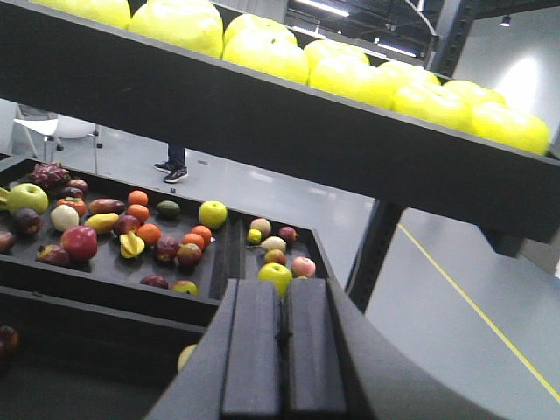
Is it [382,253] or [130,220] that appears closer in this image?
[382,253]

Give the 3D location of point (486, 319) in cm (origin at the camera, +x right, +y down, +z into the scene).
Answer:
(159.6, 94.4, 332.6)

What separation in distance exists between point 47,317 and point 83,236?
11.86 inches

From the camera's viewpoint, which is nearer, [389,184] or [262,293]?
[262,293]

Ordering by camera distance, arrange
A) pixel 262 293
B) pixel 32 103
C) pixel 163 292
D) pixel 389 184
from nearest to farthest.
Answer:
pixel 262 293, pixel 32 103, pixel 389 184, pixel 163 292

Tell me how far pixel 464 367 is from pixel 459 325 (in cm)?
54.1

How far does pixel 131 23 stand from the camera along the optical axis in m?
0.481

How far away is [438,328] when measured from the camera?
2.970 m

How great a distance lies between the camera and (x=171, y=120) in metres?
0.464

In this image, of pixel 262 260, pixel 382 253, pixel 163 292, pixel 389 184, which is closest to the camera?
pixel 389 184

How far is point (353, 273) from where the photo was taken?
1.017m

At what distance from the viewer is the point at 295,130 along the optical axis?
0.479 m

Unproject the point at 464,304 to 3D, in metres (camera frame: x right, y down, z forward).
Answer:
(1.487, 0.868, 3.476)

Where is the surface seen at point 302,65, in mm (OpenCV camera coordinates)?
(28, -154, 506)

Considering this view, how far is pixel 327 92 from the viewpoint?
489 mm

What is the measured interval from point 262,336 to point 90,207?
1.531 metres

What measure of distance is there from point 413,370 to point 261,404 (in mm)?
27

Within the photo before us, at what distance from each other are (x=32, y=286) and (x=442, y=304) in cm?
302.3

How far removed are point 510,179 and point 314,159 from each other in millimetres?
241

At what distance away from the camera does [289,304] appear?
4.19 inches

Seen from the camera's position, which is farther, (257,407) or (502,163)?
(502,163)

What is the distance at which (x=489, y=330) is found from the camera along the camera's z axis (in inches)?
124.39

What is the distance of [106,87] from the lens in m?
0.446
